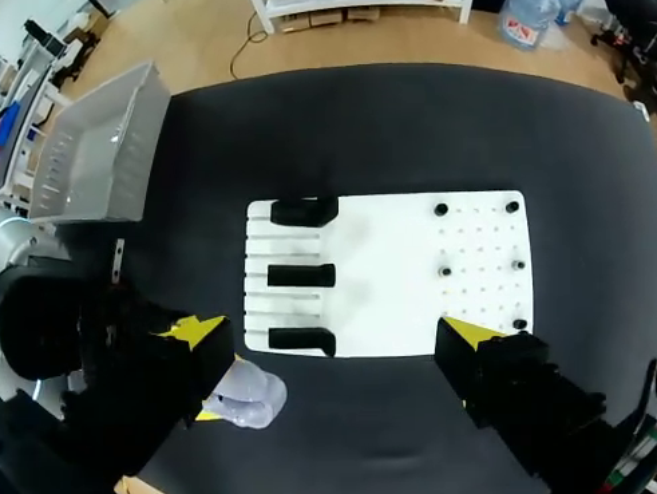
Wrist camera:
Input: camera to point (x=439, y=24) distance pls
Use centimetres. Answer in a sentence.
Output: That's 110.6 centimeters.
Input: depth check: point (x=284, y=168) vs point (x=320, y=339), which is farther
Answer in a sentence.
Output: Point (x=284, y=168), it's more distant.
Input: is point (x=135, y=139) behind point (x=347, y=51) depth-wise
Answer yes or no.
Output: no
